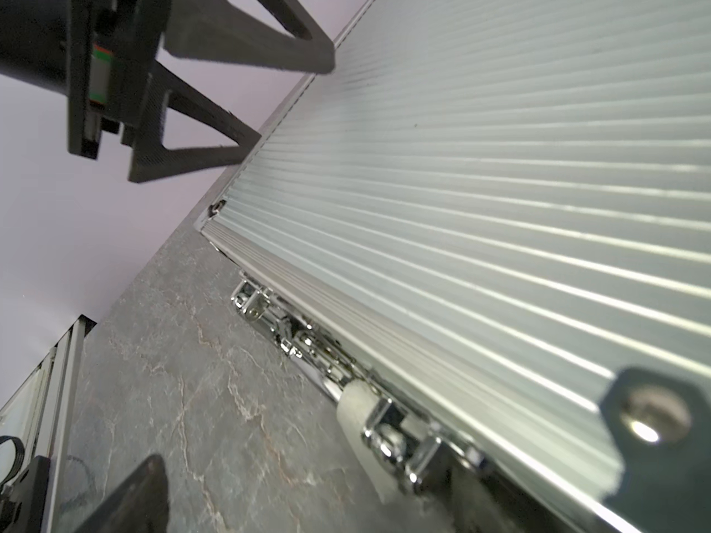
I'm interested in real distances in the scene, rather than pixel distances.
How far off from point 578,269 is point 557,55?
0.221 feet

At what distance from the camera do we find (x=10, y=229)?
38.6 centimetres

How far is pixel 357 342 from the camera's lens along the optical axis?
0.319 ft

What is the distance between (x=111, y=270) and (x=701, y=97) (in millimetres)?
543

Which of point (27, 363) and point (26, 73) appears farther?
point (27, 363)

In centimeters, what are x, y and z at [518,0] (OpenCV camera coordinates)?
(5.7, -8.8, 14.2)

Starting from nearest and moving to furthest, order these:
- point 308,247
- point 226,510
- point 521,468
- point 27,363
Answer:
point 521,468, point 308,247, point 226,510, point 27,363

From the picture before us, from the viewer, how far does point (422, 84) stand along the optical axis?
0.148 m

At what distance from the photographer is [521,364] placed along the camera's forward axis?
0.246 feet

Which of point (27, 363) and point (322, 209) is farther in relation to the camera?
point (27, 363)

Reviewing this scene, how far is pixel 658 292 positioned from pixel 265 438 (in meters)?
0.149

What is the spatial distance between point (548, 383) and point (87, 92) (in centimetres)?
15.7

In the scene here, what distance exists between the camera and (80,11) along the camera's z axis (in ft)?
0.322

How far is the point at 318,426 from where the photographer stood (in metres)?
0.153

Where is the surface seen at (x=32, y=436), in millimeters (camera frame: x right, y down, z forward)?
(-323, 159, 331)

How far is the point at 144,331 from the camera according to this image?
0.313m

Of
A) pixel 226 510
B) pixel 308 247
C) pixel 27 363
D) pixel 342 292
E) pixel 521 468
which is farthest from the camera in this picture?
pixel 27 363

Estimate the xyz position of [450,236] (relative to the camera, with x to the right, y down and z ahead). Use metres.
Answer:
(0.024, -0.007, 0.100)

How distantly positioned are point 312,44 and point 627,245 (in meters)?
0.130

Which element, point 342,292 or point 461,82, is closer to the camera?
point 342,292

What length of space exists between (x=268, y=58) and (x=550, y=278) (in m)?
0.117

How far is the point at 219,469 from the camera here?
0.171 m

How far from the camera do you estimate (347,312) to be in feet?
0.345
